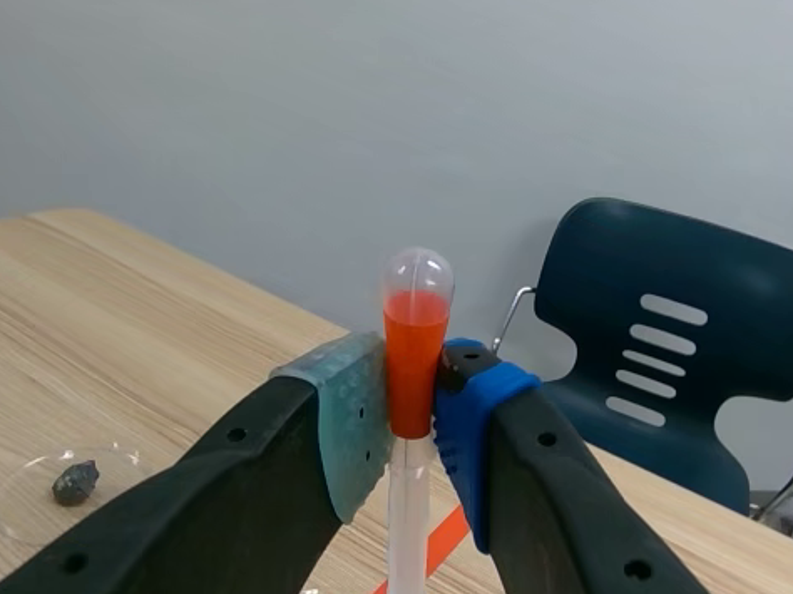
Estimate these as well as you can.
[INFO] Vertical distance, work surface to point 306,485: 272 mm
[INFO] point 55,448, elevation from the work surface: 0 mm
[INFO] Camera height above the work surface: 340 mm
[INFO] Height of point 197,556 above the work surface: 280 mm
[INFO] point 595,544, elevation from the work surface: 292 mm
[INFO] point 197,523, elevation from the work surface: 284 mm
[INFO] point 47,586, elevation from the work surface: 286 mm
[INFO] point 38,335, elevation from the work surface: 0 mm
